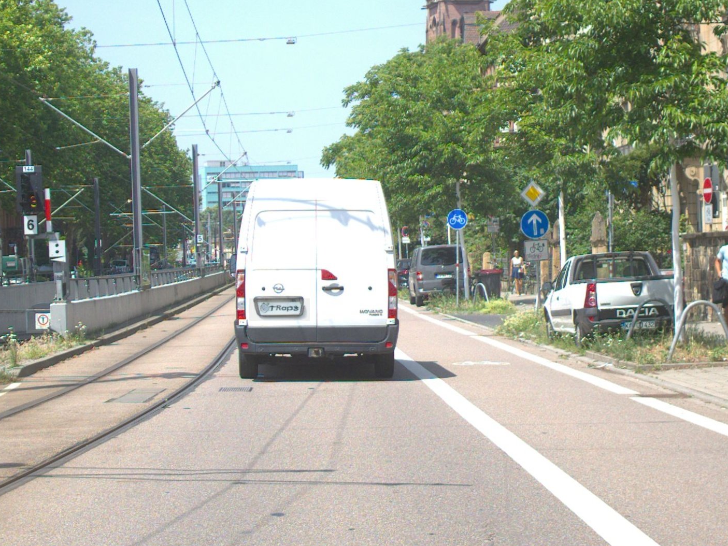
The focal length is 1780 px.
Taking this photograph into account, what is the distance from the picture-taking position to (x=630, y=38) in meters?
24.7

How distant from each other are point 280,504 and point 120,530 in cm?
140

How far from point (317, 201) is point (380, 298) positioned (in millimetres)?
1384

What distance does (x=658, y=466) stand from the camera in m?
13.1

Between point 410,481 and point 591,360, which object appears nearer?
point 410,481

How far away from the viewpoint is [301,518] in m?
10.4

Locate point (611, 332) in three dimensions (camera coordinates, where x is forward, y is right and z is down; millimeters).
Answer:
(27252, 3772, 899)

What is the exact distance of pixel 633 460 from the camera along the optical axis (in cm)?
1351

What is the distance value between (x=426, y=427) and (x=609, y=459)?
3.09 metres

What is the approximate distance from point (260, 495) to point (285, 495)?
162mm

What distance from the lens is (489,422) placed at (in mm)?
16658

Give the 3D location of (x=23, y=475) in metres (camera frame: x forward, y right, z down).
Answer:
(12.47, -2.40, 1.42)

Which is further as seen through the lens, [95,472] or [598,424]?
[598,424]

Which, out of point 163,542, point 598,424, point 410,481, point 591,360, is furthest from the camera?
point 591,360

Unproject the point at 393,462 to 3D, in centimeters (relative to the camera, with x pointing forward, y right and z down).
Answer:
(1332, 22, 141)

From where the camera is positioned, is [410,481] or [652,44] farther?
[652,44]

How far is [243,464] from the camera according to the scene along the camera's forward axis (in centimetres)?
1312

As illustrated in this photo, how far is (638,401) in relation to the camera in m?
19.4

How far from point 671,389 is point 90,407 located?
22.8 ft

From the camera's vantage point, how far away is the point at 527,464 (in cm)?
1319

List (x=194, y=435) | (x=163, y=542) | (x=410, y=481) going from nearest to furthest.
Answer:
(x=163, y=542) < (x=410, y=481) < (x=194, y=435)

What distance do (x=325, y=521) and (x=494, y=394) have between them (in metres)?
10.3

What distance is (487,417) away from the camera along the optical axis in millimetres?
17347
